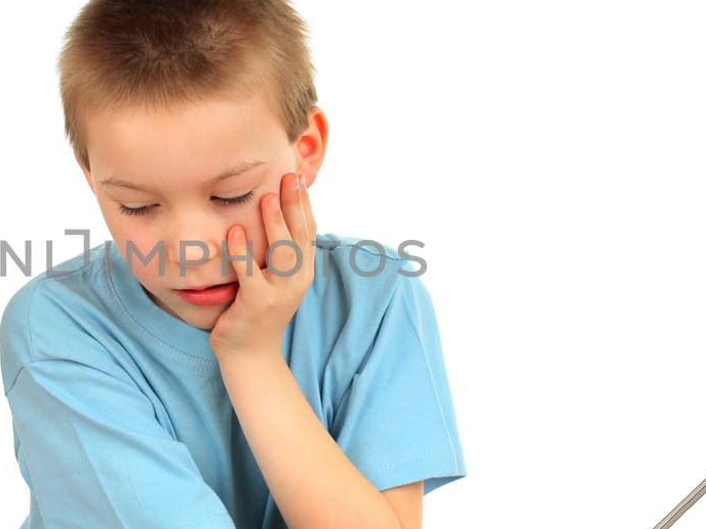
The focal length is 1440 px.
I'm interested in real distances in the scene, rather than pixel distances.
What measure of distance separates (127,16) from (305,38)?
156mm

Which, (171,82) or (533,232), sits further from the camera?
(533,232)

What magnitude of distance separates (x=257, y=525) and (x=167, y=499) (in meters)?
0.19

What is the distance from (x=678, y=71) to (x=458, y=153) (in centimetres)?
41

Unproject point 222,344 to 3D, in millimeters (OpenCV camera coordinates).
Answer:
(-100, 62, 1098)

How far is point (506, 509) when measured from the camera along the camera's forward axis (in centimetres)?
257

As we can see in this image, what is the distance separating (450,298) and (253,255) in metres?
1.52

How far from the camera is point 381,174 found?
254 cm

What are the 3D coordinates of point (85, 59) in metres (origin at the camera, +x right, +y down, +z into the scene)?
(-0.21, -0.16, 1.12)

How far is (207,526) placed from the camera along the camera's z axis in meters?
1.03

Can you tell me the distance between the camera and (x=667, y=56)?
102 inches

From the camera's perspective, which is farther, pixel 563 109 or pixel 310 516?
pixel 563 109

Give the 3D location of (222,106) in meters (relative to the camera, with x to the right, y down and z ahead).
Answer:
(-0.10, -0.12, 1.06)

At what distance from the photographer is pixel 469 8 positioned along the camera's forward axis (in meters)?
2.59

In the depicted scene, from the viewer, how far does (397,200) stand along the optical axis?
2551 mm

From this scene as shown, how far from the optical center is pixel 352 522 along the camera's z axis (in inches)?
43.0

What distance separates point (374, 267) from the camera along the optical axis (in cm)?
123

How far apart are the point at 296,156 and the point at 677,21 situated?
1.61 metres

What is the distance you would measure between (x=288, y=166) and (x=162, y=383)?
202 mm

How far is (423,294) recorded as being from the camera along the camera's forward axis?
1236mm

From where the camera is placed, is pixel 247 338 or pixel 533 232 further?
pixel 533 232
